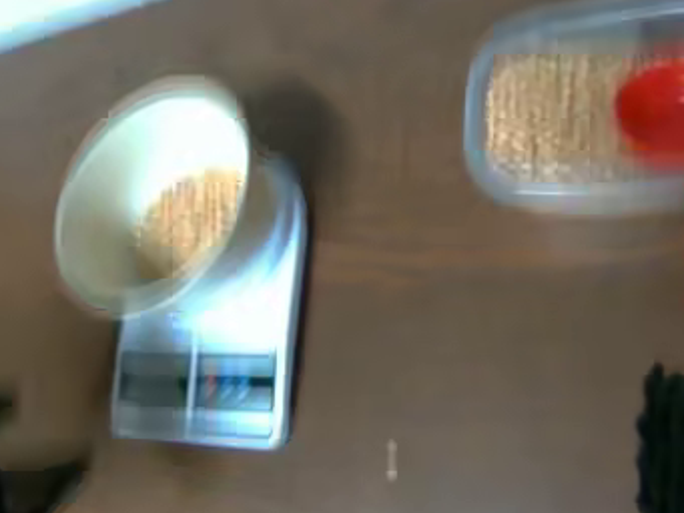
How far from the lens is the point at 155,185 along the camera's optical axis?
20.48 inches

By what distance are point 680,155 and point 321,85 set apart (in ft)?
0.958

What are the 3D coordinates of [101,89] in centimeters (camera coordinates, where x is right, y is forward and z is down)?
(-26.0, 67.6, -18.1)

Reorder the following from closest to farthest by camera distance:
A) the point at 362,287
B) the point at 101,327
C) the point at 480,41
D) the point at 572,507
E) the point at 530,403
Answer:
the point at 572,507
the point at 530,403
the point at 362,287
the point at 480,41
the point at 101,327

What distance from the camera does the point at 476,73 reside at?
1.318 feet

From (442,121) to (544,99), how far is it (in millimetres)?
104

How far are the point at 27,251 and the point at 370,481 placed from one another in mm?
425

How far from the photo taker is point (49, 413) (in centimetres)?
54.8

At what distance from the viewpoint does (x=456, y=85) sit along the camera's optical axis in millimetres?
491

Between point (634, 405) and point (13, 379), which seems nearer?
point (634, 405)

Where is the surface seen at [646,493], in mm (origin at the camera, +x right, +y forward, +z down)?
(40, 89, 31)

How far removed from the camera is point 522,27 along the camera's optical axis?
39.8cm

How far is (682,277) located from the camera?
38.4 centimetres

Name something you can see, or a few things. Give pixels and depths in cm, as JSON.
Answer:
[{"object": "bowl", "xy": [91, 193], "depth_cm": 49.2}]

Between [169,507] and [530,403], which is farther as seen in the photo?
[169,507]

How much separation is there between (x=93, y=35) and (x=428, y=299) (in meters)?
0.524

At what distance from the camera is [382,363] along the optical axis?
43.9cm

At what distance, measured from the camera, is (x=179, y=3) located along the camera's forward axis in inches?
26.40
